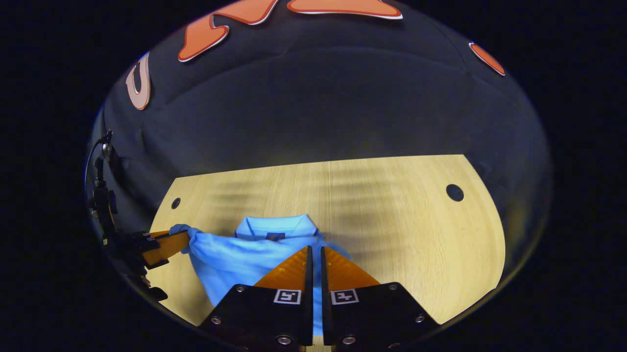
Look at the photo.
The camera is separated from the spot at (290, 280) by 0.081 metres.
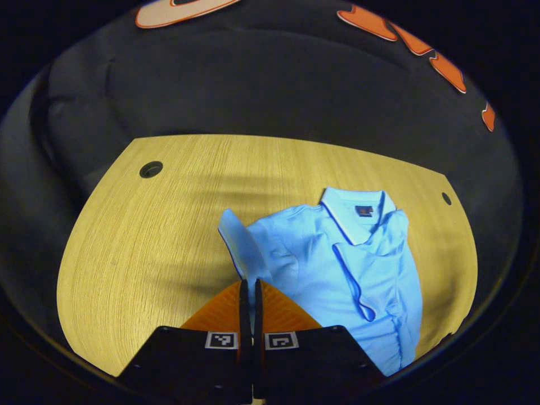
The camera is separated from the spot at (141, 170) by 0.333 metres.
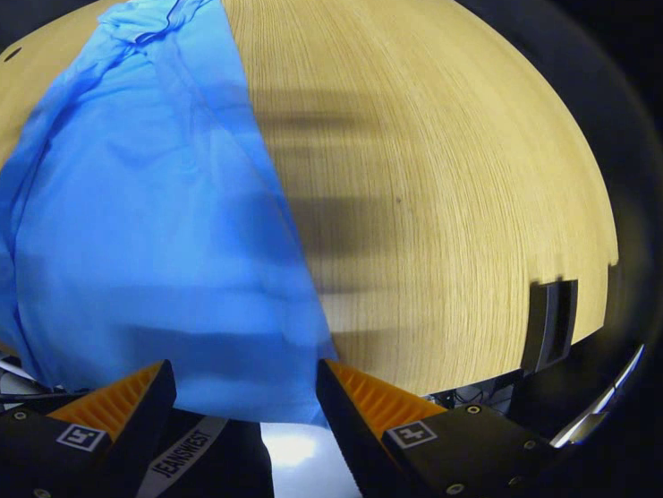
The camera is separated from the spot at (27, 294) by 0.118 metres.
